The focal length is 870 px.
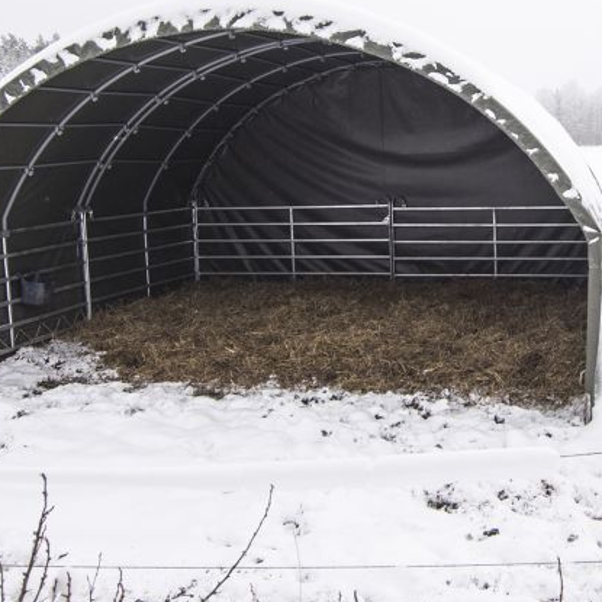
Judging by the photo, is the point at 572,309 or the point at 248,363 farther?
the point at 572,309

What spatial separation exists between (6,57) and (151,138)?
174 ft

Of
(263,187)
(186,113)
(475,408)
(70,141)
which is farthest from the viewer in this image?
(263,187)

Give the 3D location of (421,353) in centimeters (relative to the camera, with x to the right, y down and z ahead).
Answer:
(105, 45, 771)

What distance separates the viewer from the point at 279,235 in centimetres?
1194

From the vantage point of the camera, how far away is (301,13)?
19.5ft

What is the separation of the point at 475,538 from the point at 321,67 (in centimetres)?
746

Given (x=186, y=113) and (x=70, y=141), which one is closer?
(x=70, y=141)

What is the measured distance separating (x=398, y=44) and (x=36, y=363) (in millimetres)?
4508

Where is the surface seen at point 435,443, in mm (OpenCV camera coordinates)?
(910, 959, 5987)

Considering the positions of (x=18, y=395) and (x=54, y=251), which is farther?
(x=54, y=251)

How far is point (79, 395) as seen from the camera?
7093mm

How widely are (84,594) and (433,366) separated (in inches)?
159

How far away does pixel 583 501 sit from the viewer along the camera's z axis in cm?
492

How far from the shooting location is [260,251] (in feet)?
39.4

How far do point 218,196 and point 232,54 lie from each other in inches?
154

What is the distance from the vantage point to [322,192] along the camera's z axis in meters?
11.6

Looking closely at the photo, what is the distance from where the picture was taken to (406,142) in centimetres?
1115

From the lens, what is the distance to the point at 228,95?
10.1m

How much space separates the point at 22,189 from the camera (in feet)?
27.0

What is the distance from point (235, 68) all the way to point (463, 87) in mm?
4076

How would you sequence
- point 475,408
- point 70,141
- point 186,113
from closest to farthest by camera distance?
point 475,408 < point 70,141 < point 186,113

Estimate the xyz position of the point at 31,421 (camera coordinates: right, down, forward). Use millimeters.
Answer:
(-2044, 911, 6517)
